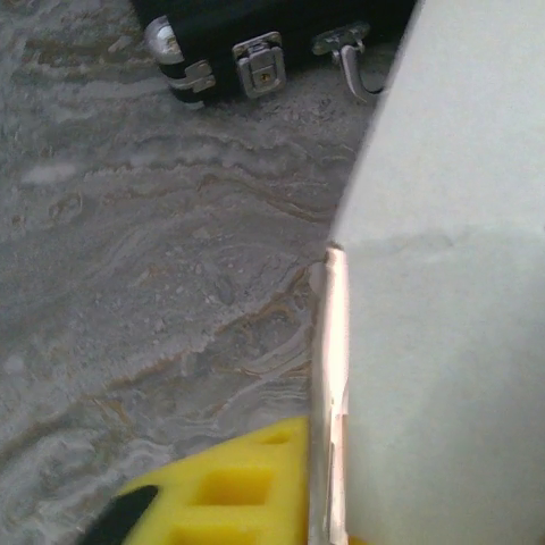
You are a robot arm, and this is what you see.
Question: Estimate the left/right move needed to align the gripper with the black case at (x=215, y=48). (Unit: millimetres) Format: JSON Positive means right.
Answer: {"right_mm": -56}

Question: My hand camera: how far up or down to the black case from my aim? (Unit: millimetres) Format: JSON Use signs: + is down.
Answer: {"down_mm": -78}

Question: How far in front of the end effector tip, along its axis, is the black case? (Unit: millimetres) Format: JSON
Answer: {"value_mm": 184}

